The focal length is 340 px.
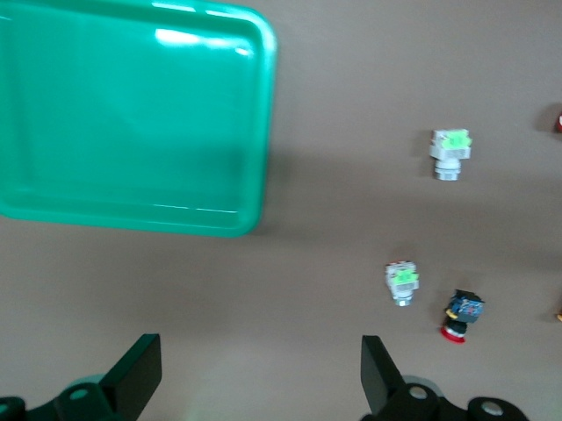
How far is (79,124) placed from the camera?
0.409 m

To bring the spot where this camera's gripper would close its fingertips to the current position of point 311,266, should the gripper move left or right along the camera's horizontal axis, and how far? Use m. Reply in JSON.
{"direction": "right", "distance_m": 0.050}

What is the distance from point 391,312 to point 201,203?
33.6cm

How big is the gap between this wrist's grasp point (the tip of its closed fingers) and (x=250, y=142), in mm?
301

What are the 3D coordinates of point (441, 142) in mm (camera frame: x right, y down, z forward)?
(198, -90, 425)

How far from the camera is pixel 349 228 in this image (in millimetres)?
478

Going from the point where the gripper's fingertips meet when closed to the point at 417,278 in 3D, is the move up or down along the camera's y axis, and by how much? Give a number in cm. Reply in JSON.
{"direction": "down", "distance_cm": 3.3}

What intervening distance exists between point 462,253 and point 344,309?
0.194 metres

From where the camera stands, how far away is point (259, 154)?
0.408 m

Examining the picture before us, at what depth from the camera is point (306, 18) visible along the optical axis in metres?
0.381

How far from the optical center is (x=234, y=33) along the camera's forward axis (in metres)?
0.381

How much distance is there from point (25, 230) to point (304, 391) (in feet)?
1.625

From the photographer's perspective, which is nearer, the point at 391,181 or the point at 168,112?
the point at 168,112

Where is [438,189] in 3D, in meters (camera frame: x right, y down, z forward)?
(0.212, -0.035, 0.464)

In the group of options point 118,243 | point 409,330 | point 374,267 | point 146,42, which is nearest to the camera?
point 146,42

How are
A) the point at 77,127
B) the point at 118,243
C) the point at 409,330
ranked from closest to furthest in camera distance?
the point at 77,127
the point at 118,243
the point at 409,330

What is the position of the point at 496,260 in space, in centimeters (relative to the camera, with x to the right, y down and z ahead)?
(32.1, 6.9, 51.0)

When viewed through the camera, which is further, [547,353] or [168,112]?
[547,353]

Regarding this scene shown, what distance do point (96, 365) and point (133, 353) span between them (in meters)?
0.514

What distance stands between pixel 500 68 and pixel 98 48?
475 mm

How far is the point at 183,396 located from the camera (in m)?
0.574

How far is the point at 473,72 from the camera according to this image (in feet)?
1.350

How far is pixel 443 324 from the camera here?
548mm

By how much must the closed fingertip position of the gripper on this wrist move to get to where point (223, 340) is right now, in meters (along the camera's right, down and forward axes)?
(-0.085, 0.138, 0.372)

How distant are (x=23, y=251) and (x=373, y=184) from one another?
48.7 centimetres

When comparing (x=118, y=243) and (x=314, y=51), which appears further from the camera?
(x=118, y=243)

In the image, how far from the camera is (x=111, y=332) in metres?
0.520
